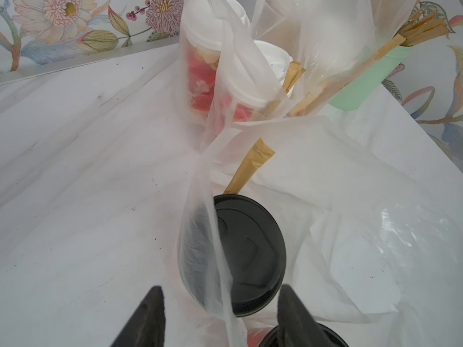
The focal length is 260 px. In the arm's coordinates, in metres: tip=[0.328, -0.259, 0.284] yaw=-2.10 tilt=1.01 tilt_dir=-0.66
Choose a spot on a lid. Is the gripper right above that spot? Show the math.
Lid: pixel (252, 238)
Spot straight below the gripper: (180, 309)
Error right in the picture ≈ 0.043 m
Error up in the picture ≈ 0.045 m
Picture right, in the arm's axes = (cos(yaw), sin(yaw)) = (cos(-2.10), sin(-2.10)) = (-0.505, -0.863)
Picture up, in the arm's axes = (-sin(yaw), cos(yaw)) = (0.863, -0.505)
Move = error right * picture right + error up * picture up = 0.043 * (-0.505, -0.863) + 0.045 * (0.863, -0.505) = (0.017, -0.060) m
Target = tip + move = (0.328, -0.259) + (0.017, -0.060) = (0.345, -0.319) m
Length of the move = sqrt(0.017^2 + (-0.060)^2) = 0.062 m
Lined up (within 0.02 m)? 0.062 >= 0.02, so no
